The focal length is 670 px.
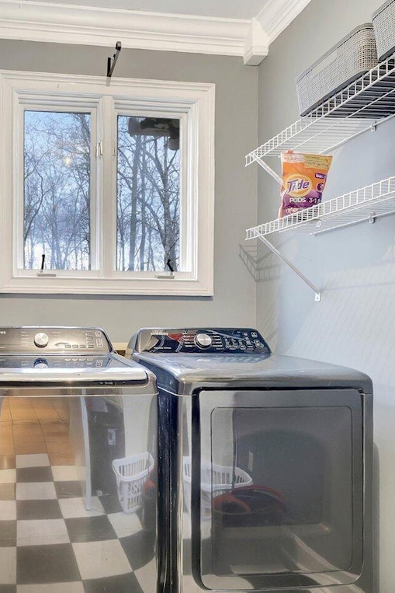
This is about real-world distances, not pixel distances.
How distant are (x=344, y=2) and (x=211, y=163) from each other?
1105mm

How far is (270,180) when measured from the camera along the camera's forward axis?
127 inches

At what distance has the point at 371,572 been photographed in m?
1.96

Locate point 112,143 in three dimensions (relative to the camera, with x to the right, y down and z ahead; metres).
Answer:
(-0.42, -0.76, 3.31)

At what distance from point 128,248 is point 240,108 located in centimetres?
91

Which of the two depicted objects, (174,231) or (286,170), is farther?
(174,231)

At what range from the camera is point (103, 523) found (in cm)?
184

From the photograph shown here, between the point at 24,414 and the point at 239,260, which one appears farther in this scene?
the point at 239,260

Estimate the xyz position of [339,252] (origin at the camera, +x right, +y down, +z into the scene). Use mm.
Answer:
(522, -160, 2456)

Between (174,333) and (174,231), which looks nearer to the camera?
(174,333)

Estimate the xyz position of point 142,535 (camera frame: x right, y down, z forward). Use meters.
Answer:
(-0.16, 0.68, 1.88)

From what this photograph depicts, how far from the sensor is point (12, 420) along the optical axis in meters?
1.80

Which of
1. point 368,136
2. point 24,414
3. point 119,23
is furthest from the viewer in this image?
point 119,23

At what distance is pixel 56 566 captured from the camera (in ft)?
5.94

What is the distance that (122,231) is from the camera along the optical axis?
3363 millimetres

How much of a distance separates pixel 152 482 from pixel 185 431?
174 millimetres

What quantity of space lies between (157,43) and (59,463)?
226 centimetres

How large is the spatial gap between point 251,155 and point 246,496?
145cm

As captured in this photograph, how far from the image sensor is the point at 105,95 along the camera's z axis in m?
3.26

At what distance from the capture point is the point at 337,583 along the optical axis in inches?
75.8

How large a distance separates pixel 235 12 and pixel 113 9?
58cm

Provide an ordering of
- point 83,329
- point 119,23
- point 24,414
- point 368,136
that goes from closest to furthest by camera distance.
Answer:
point 24,414
point 368,136
point 83,329
point 119,23

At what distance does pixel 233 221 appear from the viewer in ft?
11.2
